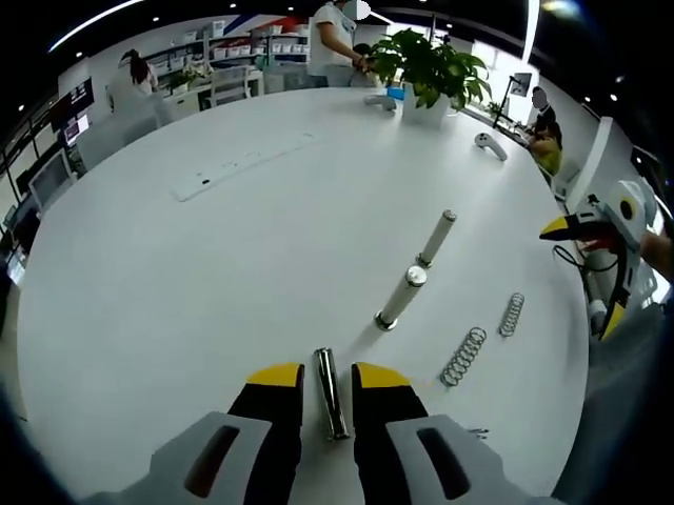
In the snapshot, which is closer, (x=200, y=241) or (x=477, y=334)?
(x=477, y=334)

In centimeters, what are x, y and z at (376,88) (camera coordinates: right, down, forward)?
(29.4, -116.5, 114.0)

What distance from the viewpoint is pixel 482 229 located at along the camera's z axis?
0.24 metres

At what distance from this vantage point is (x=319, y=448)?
0.322 ft

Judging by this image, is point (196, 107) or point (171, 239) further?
point (196, 107)

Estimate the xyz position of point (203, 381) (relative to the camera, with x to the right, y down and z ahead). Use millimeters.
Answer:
(-86, 80, 115)

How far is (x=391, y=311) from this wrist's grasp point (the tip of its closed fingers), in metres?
0.05

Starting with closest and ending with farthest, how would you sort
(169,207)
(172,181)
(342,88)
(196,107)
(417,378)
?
(417,378), (169,207), (172,181), (342,88), (196,107)

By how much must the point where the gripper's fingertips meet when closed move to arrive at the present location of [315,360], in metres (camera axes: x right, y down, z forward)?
(-0.015, 0.006, 0.020)

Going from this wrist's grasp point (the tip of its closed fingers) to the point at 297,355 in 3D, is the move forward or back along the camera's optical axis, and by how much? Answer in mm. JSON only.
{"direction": "forward", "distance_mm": 21}

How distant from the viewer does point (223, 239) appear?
0.20 meters

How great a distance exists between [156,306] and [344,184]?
9.73 inches

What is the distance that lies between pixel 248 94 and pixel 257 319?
301.1cm

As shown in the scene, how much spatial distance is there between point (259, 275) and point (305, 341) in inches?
2.62

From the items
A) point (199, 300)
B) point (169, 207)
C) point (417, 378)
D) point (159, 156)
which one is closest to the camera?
point (417, 378)

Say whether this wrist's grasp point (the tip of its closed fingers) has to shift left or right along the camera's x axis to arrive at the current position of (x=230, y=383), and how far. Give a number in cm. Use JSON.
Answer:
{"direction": "left", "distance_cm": 7.0}

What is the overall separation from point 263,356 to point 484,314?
188 mm

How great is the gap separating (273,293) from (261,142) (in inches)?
12.29

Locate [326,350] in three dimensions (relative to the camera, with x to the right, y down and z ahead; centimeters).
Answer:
(-0.4, 5.5, 13.0)

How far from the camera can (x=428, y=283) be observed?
18.2 centimetres

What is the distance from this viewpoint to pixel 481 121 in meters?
2.10

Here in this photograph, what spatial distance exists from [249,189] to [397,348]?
0.23 metres

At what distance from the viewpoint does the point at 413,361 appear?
0.14 m

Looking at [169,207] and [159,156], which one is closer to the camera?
[169,207]

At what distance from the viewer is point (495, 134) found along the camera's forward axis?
3.036 feet

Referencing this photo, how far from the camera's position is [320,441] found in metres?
0.10

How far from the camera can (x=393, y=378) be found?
0.302 ft
